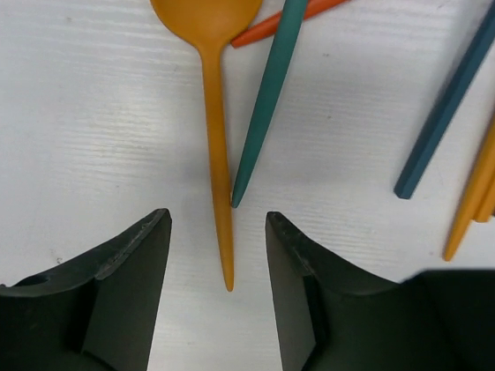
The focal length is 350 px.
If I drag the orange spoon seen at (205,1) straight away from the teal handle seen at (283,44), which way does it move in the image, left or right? Left.
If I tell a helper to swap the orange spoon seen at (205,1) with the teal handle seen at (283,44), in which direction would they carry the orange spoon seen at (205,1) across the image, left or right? Right.
